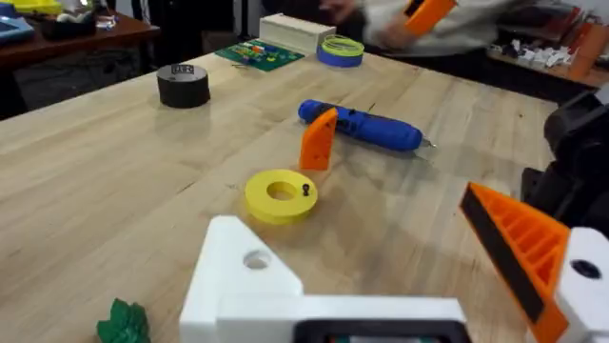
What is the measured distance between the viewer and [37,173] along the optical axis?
426mm

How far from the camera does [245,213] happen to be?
1.336 ft

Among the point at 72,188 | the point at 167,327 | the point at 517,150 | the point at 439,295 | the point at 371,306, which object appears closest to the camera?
the point at 371,306

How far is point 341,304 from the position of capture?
9.9cm

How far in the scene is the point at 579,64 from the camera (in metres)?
1.545

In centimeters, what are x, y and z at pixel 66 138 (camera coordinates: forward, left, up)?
(49.3, 33.5, 5.2)

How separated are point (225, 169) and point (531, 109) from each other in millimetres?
710

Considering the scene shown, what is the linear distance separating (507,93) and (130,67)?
305.2cm

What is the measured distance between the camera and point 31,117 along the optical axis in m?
0.528

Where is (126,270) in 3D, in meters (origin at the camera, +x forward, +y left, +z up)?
(0.329, 0.167, -0.090)

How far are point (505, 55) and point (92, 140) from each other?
1818 mm

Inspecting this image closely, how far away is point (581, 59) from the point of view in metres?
1.533

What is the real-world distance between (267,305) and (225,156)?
1.363ft

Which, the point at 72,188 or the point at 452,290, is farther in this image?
the point at 72,188

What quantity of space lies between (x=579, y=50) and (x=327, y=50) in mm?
1366

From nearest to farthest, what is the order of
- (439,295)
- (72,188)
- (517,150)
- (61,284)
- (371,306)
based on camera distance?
(371,306) → (61,284) → (439,295) → (72,188) → (517,150)

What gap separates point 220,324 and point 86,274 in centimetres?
28.5

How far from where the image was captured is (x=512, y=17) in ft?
5.628

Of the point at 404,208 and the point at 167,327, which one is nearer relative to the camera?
the point at 167,327

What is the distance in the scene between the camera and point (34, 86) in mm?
2531

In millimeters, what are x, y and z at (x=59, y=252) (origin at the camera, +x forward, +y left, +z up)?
(337, 236, -75)

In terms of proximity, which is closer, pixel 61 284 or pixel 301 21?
pixel 61 284

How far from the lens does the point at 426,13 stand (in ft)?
1.087
